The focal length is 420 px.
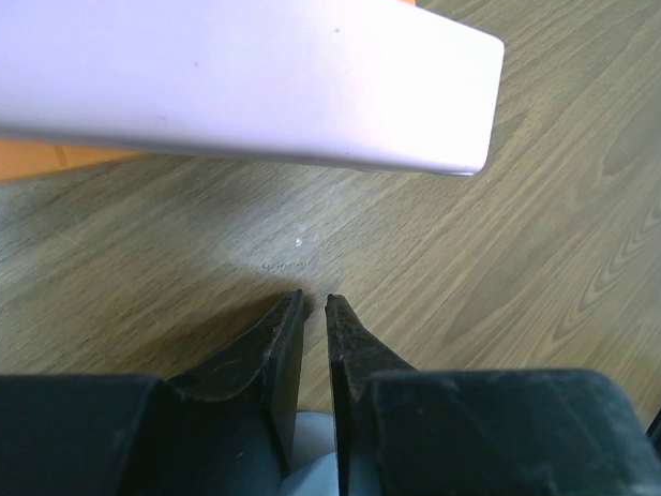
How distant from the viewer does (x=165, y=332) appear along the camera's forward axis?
129mm

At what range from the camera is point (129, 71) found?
5.0cm

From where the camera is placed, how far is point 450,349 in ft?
0.668

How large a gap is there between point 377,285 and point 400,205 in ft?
0.113

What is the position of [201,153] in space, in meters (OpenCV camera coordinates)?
(-0.020, -0.014, 0.064)

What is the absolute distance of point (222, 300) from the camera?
138 mm

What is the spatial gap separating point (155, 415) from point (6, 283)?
3.84 inches

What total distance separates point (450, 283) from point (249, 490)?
14.8 centimetres

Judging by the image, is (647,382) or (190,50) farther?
(647,382)

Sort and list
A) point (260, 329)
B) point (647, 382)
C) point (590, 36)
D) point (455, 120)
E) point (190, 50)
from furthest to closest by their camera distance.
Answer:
1. point (647, 382)
2. point (590, 36)
3. point (260, 329)
4. point (455, 120)
5. point (190, 50)

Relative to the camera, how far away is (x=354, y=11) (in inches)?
2.55

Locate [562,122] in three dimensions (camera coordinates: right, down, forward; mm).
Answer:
(127, -69, 228)

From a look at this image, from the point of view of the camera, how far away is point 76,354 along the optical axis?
0.117 meters

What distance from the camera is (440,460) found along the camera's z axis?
0.029m

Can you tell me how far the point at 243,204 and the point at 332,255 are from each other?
4.0 centimetres

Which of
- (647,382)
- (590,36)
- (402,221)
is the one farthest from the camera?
(647,382)

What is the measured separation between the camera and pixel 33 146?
0.079 metres

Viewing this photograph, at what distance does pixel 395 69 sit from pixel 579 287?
0.811 feet

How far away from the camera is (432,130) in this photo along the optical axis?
0.256ft

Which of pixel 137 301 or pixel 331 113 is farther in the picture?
pixel 137 301

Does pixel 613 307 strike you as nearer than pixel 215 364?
No

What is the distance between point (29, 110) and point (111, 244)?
0.262 feet

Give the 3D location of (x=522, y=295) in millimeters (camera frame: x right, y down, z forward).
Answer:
(106, 26, 230)
